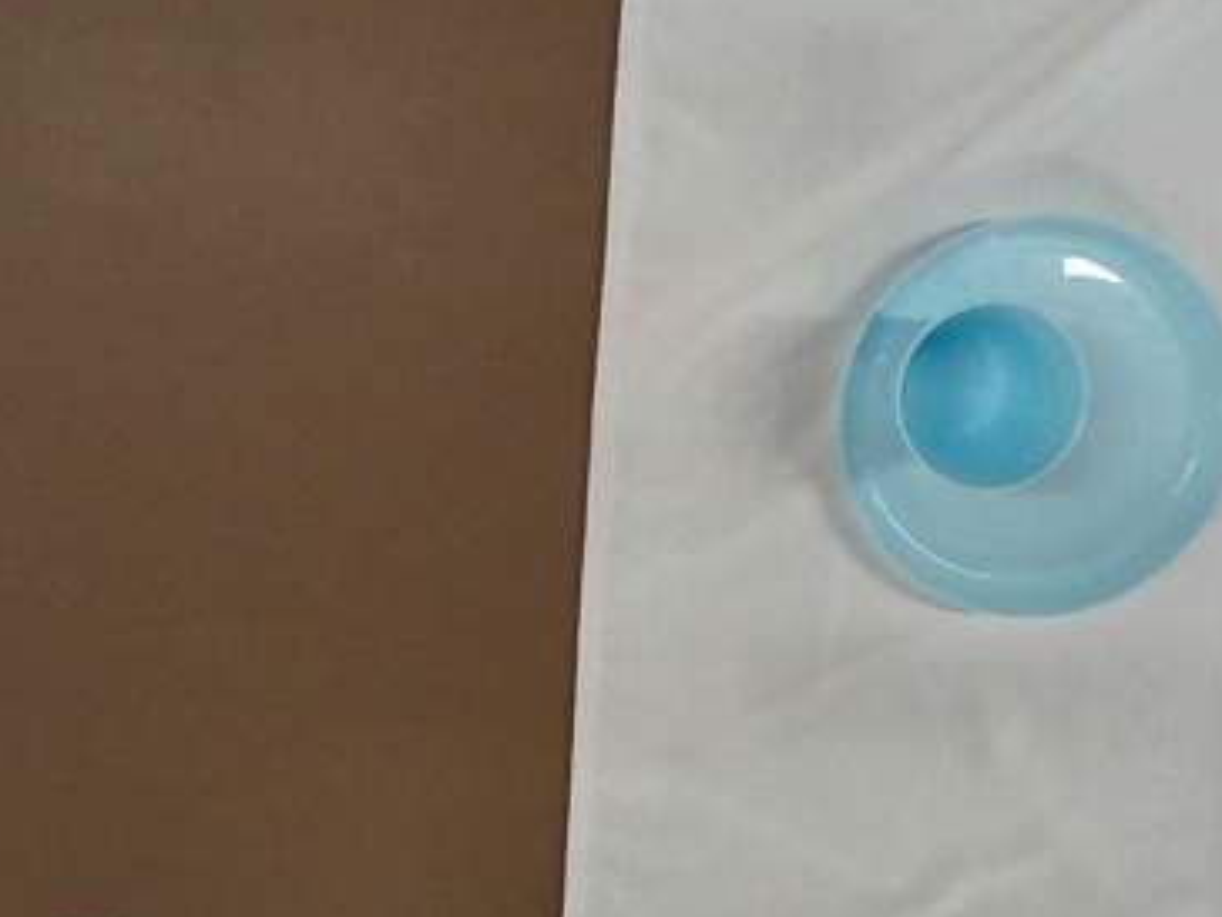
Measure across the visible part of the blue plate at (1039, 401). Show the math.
True size: about 18.2 cm
Opposite edges: (1042, 220), (1042, 613)
Size in pixels = 613 - 220 = 393 px
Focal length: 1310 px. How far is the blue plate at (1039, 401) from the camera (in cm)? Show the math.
Depth = focal length * true size / size in pixels = 1310 * 18.2 / 393 = 60.7 cm
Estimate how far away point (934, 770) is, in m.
0.640
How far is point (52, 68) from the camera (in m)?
0.586
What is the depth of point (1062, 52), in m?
0.578
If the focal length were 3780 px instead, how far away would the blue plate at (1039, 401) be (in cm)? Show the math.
Depth = focal length * true size / size in pixels = 3780 * 18.2 / 393 = 175.1 cm
